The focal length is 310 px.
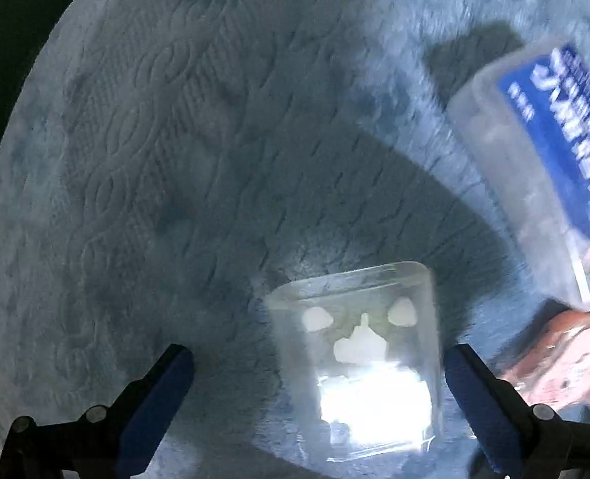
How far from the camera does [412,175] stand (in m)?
0.091

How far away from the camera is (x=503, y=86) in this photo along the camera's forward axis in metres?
0.064

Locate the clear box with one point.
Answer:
(359,361)

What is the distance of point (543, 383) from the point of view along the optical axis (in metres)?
0.080

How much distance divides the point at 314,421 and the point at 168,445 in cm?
6.7

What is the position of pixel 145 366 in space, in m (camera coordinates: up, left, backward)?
(-0.048, 0.059, -0.102)

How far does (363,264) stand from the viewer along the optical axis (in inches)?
3.70

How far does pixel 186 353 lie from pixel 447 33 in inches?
5.88

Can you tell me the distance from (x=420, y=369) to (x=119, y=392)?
0.120 m

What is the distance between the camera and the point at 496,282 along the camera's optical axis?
91mm

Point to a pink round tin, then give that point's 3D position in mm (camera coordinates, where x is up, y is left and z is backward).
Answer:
[563, 361], at (-45, -102, -78)

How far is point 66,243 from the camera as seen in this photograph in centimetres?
10.2

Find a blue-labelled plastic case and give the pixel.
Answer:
(563, 165)

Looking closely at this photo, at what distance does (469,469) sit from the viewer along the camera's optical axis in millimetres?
96

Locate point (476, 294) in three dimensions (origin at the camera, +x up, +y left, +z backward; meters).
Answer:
(-0.018, -0.062, -0.092)

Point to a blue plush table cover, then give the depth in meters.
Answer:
(215, 150), 0.095 meters

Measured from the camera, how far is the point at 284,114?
9.3 cm

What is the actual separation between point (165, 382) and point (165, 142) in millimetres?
78
